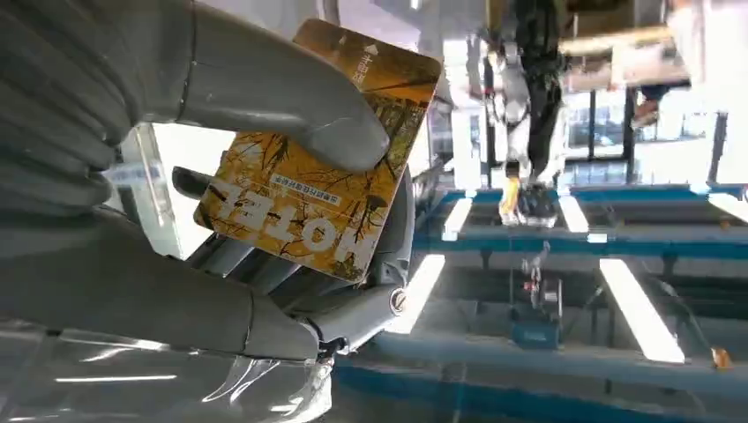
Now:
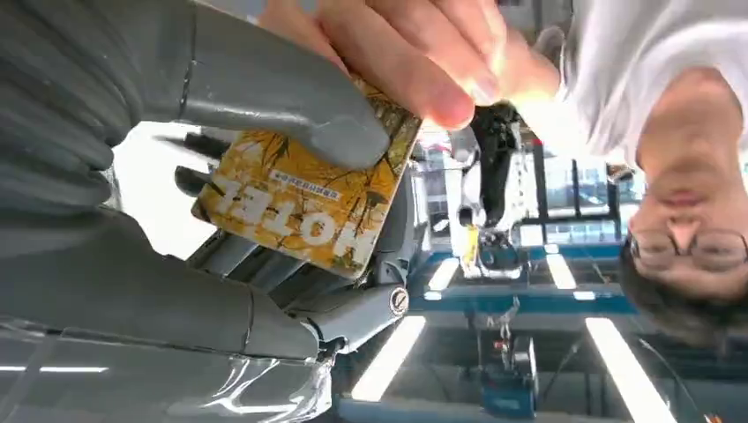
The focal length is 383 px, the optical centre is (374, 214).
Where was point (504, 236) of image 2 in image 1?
[543, 186]
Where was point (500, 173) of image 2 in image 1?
[547, 126]
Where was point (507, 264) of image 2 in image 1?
[543, 212]
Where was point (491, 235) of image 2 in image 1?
[530, 185]
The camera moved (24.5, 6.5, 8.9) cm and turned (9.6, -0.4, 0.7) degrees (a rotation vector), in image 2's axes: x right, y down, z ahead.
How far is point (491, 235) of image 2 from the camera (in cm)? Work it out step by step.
Same point in image 1: (530, 185)
Lens distortion: small
With the camera's turn undone = (530, 185) rotated by (-9.6, 0.4, -0.7) degrees = (533, 247)
Disparity in x = 533 - 491 = 42 px
Pixels from centre = 533 - 374 = 159 px
Depth = (focal length * move right - pixels from centre * move ahead) / disparity = (383 * 24.5 - 159 * 8.9) / 42 = (9383.5 - 1415.1) / 42 = 7968.4 / 42 = 189.7 cm
